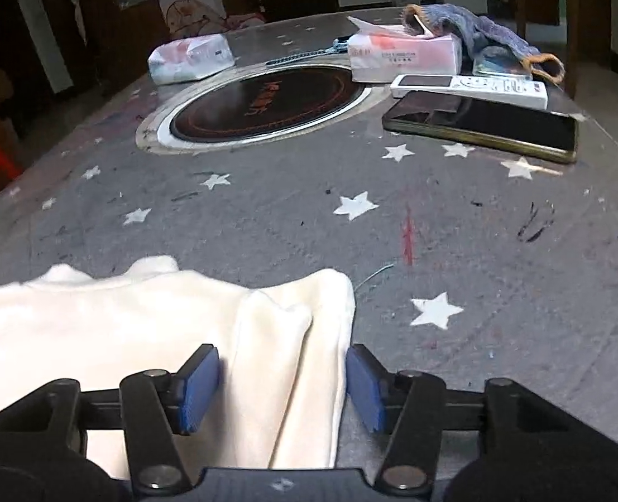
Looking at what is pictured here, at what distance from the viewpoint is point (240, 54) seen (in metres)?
0.692

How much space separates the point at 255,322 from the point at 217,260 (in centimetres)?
9.7

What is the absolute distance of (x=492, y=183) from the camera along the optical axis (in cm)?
25.7

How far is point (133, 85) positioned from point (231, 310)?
2.355 ft

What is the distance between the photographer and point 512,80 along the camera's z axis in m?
0.351

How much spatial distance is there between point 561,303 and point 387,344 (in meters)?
0.091

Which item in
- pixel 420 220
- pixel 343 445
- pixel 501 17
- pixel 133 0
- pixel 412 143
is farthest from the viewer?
pixel 501 17

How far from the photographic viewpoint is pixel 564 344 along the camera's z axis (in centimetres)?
15.7

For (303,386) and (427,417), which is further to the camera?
(303,386)

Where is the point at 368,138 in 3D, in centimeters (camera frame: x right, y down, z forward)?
(5.0, -9.3, 33.3)

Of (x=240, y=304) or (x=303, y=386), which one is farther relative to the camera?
(x=240, y=304)

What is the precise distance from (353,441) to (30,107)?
200.59 inches

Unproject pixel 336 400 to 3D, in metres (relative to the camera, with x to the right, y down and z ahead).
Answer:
(0.010, 0.052, 0.137)

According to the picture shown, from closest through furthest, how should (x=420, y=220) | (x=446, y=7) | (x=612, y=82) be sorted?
(x=420, y=220)
(x=446, y=7)
(x=612, y=82)

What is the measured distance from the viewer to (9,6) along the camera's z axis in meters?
3.188

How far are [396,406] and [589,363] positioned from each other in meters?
0.116

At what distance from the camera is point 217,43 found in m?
0.593

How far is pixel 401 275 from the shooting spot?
209 millimetres

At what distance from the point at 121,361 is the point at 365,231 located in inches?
5.95

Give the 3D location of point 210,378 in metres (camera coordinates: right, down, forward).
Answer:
(-0.029, 0.039, 0.119)

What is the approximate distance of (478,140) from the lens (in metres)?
0.294

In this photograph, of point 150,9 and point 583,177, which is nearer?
point 583,177

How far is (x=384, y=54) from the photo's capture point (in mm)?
404
